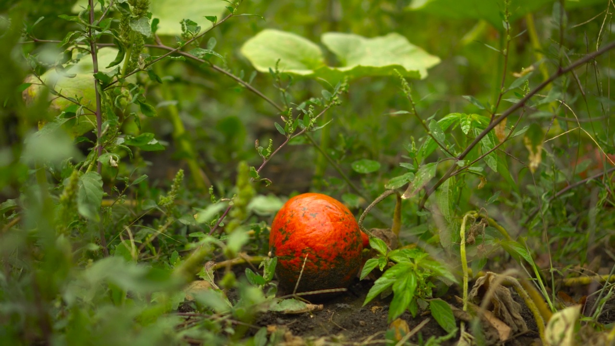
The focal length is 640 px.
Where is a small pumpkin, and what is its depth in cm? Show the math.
Position in the image: (316, 243)
Opposite edges: (305, 193), (325, 288)
Size in pixels = sqrt((325 - 305)**2 + (288 - 193)**2) = 97 px
Real size ~ 15.0 cm
Distance = focal length * real size / size in pixels = 640 * 15.0 / 97 = 99.0 cm
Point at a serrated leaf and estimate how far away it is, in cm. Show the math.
Position in the image: (90, 195)
Opposite edges: (89, 218), (90, 171)
Size in pixels = sqrt((90 - 89)**2 + (218 - 171)**2) = 47 px
Real size ~ 6.4 cm
Distance = focal length * real size / size in pixels = 640 * 6.4 / 47 = 87.1 cm
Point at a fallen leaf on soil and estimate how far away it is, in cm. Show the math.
Position in the image: (498, 302)
Opposite edges: (476, 278), (526, 329)
Size in pixels = sqrt((526 - 476)**2 + (329 - 278)**2) = 71 px
Real size ~ 10.4 cm
Distance = focal length * real size / size in pixels = 640 * 10.4 / 71 = 93.7 cm
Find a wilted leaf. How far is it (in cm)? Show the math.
Position in the image: (294, 306)
Opposite edges: (269, 306), (323, 306)
Size in pixels = 323 - 269 = 54 px
Real size ~ 7.9 cm
Distance = focal length * real size / size in pixels = 640 * 7.9 / 54 = 93.6 cm
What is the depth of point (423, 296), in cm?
94.6
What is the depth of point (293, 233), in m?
0.991
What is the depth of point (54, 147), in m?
0.703
